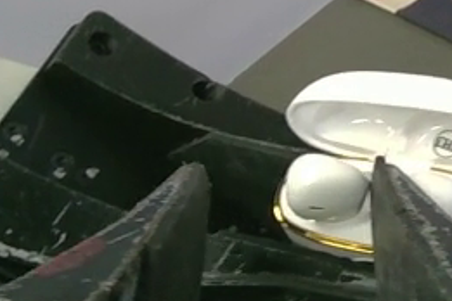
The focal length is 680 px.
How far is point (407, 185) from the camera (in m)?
0.13
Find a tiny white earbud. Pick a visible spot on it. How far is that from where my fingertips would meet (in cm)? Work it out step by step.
Where the fingertips would meet: pixel (290, 182), depth ~ 14.9 cm
Tiny white earbud: pixel (326, 187), depth ~ 15.5 cm
Forward = object depth - fingertip depth = 15.5 - 14.9 = 0.6 cm
Right of the fingertips ~ 0.8 cm
Down from the fingertips ~ 0.2 cm
Straight-line distance = sqrt(forward**2 + right**2 + down**2) = sqrt(0.6**2 + 0.8**2 + 0.2**2) = 1.0 cm
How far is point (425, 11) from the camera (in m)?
0.65
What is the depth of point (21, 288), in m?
0.08
